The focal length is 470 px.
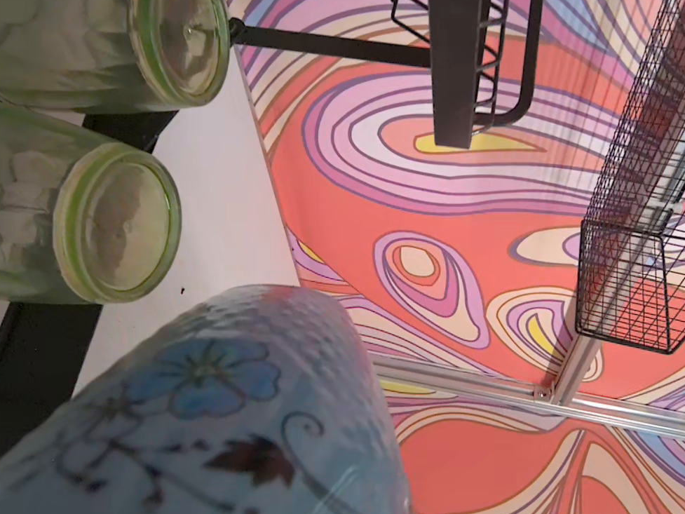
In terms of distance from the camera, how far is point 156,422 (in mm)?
71

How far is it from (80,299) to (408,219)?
476 mm

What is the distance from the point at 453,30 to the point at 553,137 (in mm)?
384

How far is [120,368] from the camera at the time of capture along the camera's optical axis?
9.0cm

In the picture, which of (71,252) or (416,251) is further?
(416,251)

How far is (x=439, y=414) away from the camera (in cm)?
81.9

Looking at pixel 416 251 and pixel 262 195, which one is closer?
pixel 262 195

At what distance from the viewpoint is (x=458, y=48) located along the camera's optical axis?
0.175m

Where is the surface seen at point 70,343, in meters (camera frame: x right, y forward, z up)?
(-0.137, 0.263, -0.043)

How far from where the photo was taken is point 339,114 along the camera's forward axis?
55.6cm

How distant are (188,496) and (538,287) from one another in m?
0.670

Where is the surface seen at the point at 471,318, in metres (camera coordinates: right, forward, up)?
(0.213, 0.741, -0.093)

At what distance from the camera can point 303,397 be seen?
0.081 m

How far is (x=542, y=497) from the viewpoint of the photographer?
70.0cm

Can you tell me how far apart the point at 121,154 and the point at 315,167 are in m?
0.421

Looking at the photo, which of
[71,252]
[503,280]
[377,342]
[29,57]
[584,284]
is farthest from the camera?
[377,342]

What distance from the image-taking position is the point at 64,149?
0.653 ft

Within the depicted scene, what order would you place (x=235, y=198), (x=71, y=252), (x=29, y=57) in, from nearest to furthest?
1. (x=71, y=252)
2. (x=29, y=57)
3. (x=235, y=198)

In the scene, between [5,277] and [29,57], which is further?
[29,57]

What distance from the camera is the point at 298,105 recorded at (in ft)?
1.840

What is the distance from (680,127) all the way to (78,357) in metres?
0.504

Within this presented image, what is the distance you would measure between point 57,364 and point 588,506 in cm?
75.0

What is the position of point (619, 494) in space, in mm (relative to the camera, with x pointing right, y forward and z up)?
(447, 686, -359)
